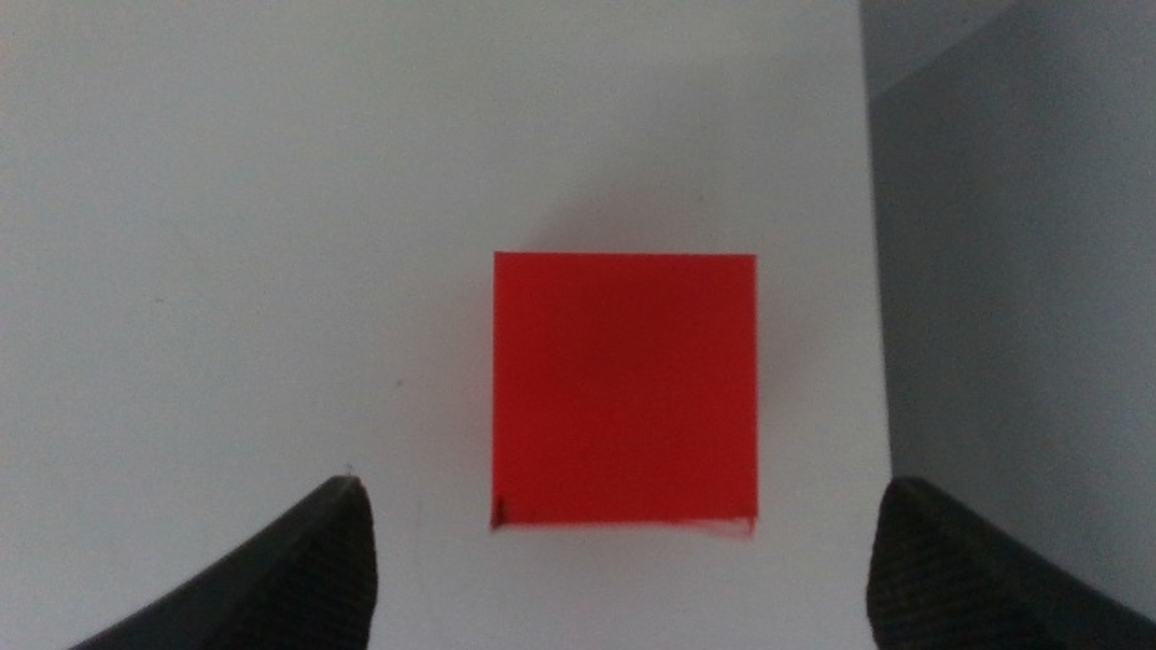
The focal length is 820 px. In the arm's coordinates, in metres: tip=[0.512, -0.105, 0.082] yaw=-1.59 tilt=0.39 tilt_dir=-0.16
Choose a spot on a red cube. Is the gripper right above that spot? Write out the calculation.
Red cube: pixel (627, 387)
Going straight down, the gripper lands at: (602, 496)
Gap right in the picture ≈ 0.005 m
Gap up in the picture ≈ 0.020 m
Picture right, in the arm's axes = (cos(yaw), sin(yaw)) = (cos(-1.59), sin(-1.59)) = (-0.019, -1.000)
Picture up, in the arm's axes = (-sin(yaw), cos(yaw)) = (1.000, -0.019)
Move = gap right × picture right + gap up × picture up = 0.005 × (-0.019, -1.000) + 0.020 × (1.000, -0.019) = (0.020, -0.005) m
New position = tip + move = (0.512, -0.105) + (0.020, -0.005) = (0.532, -0.110) m
Length of the move = √(0.020² + (-0.005)²) = 0.021 m
Lined up (within 0.02 m)? 0.021 ≥ 0.02, so no
